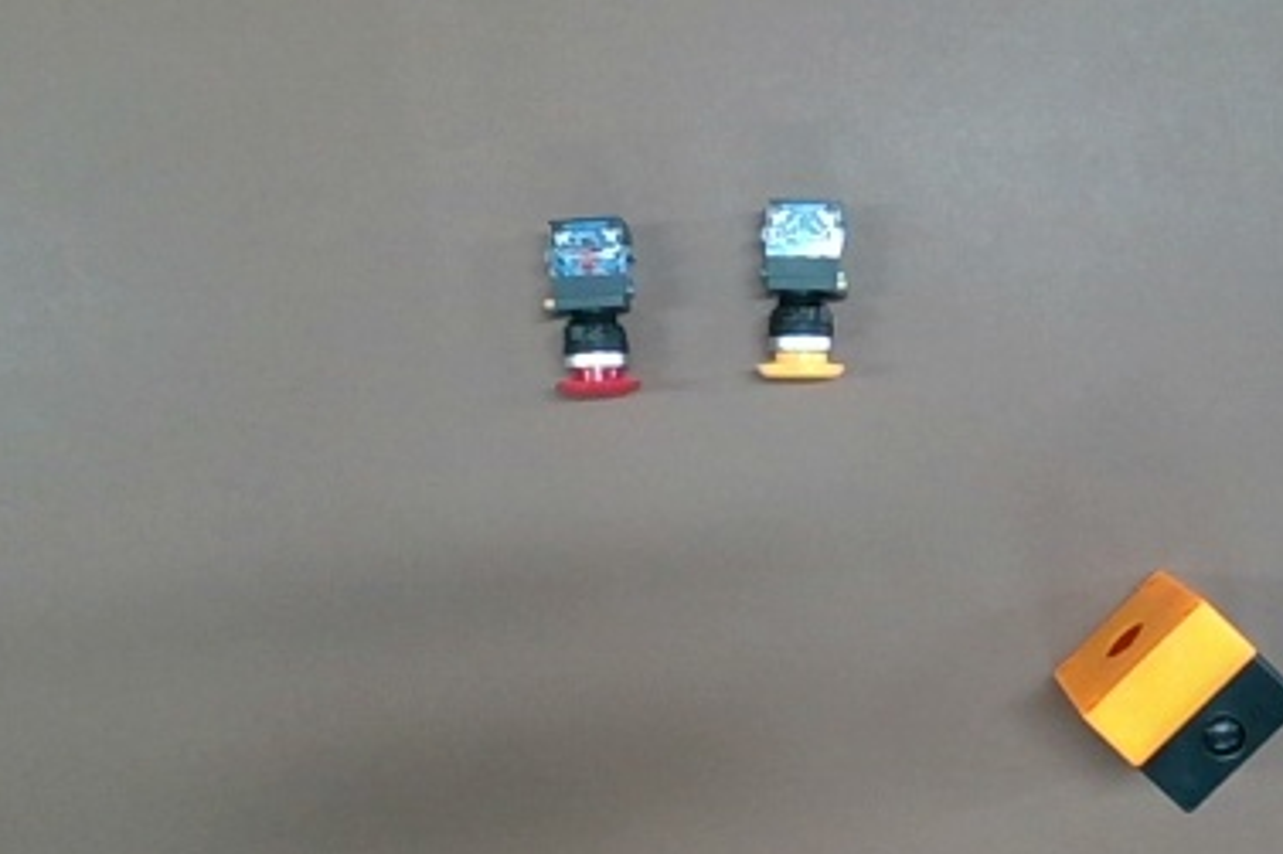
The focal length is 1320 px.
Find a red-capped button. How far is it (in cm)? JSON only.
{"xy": [587, 301], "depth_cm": 58.6}
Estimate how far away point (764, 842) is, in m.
0.66
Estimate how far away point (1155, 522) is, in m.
0.62
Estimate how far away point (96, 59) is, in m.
0.60
